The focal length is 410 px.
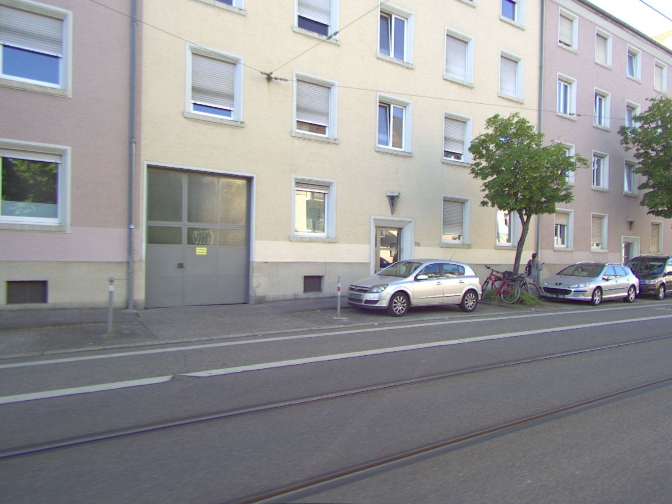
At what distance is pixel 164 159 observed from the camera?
1086 cm

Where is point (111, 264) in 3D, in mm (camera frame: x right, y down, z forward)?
(-5673, 297, 10146)

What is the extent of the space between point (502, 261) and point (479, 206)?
263 centimetres

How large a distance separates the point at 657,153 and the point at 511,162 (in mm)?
12023

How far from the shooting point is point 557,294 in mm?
15272

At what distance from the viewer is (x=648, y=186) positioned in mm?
22466

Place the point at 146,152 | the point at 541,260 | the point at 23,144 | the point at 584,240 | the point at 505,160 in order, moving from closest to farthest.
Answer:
the point at 23,144 → the point at 146,152 → the point at 505,160 → the point at 541,260 → the point at 584,240

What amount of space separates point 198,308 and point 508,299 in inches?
387

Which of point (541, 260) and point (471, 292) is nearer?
point (471, 292)

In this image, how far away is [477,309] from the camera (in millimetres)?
12246

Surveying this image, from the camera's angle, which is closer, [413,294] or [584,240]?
[413,294]

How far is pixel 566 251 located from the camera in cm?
2141

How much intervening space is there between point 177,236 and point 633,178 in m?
26.1

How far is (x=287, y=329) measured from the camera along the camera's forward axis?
8614 mm

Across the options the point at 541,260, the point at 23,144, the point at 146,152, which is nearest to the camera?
the point at 23,144

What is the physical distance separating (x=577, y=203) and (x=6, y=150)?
23740 millimetres

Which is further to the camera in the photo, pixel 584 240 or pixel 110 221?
pixel 584 240

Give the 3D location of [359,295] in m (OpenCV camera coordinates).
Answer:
(0.59, 1.09, 10.74)

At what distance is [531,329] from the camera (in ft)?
29.5

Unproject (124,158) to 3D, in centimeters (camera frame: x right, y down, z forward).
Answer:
(-543, -230, 1031)

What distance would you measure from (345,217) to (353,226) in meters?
0.42

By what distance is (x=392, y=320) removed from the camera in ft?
33.1

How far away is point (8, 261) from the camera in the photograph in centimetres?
898
